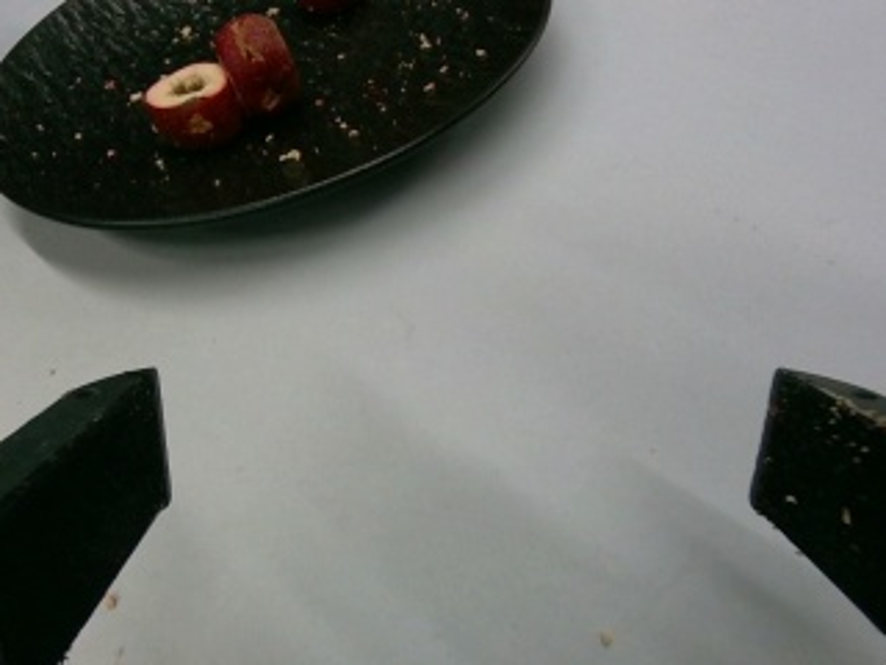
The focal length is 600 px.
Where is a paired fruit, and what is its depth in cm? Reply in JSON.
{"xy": [220, 84], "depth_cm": 18.6}
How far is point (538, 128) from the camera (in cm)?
19.1
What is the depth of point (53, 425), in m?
0.072
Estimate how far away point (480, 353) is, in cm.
14.5
